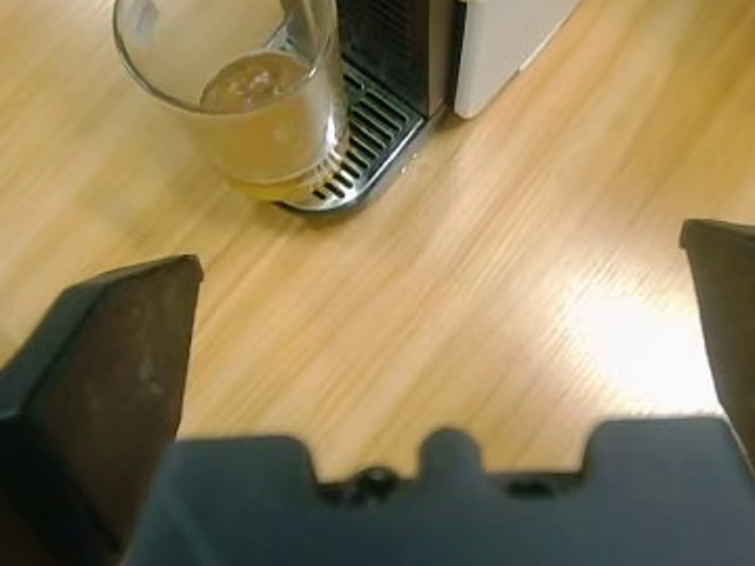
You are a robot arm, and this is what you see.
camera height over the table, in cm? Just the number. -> 29.1
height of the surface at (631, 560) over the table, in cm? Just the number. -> 24.1
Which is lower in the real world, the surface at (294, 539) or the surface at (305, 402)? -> surface at (305, 402)
